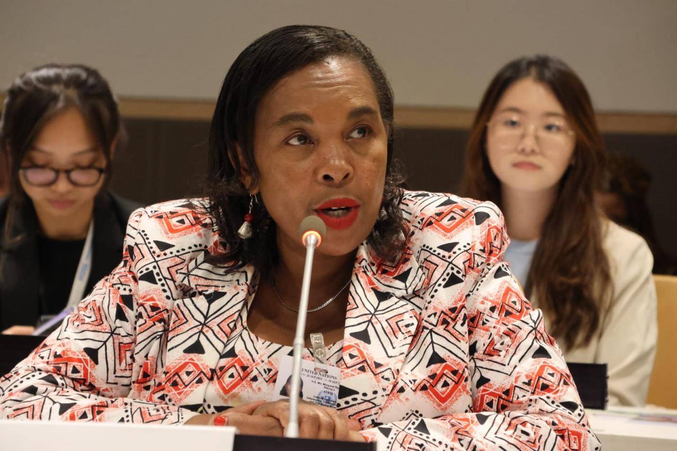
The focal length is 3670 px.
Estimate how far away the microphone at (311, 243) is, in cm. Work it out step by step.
Edge pixels: (314, 216), (297, 438)
Physical size across the line of sight: about 25.0 cm
Apparent size = sqrt((314 - 297)^2 + (438 - 216)^2) = 223 px
Distance from the camera = focal length * physical size / apparent size = 3670 * 25.0 / 223 = 411.4 cm
